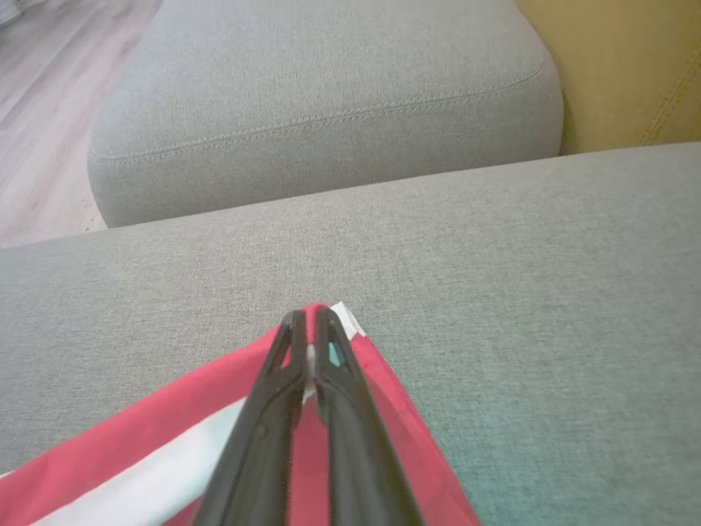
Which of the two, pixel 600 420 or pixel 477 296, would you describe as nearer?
pixel 600 420

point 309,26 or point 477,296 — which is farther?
point 309,26

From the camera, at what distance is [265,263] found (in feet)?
0.671

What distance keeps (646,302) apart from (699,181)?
0.309ft

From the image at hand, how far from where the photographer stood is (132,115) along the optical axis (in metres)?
0.393

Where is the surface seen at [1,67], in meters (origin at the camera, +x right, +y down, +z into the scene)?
(-1.931, -1.103, 1.787)

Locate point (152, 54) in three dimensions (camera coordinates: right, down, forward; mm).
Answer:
(-266, -282, 471)

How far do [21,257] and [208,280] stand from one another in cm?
17.9

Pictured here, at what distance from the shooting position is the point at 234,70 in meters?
0.409

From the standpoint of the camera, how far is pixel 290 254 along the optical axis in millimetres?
207

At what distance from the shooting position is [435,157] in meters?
0.404

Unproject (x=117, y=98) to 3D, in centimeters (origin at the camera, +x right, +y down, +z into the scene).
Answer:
(-28.4, -20.3, 42.0)

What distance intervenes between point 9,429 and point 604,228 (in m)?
0.319

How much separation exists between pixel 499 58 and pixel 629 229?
0.265m

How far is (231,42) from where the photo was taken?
0.441 meters

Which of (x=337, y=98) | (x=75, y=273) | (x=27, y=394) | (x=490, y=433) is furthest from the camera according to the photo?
(x=337, y=98)

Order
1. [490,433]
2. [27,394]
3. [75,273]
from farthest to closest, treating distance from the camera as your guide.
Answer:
[75,273] → [27,394] → [490,433]

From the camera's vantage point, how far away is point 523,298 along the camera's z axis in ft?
0.562

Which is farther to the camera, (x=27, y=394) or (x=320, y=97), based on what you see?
(x=320, y=97)

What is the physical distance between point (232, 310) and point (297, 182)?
249 millimetres

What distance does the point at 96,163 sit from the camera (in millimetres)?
381

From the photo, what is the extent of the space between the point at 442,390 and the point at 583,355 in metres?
0.058

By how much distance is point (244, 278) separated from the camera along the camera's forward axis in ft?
0.652
